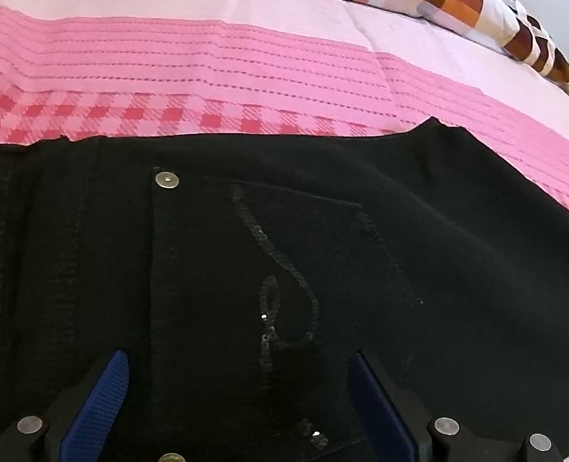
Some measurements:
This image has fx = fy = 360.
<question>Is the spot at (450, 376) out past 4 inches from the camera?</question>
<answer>Yes</answer>
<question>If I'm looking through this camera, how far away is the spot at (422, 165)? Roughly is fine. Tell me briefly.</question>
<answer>Roughly 8 inches from the viewpoint.</answer>
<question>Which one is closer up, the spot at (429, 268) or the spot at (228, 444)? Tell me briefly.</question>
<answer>Going with the spot at (228, 444).</answer>
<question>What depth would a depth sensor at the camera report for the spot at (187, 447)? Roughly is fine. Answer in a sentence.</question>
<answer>The spot at (187, 447) sits about 4 inches away.</answer>
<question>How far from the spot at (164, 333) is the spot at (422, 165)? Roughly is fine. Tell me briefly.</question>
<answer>Estimated: 7 inches.</answer>
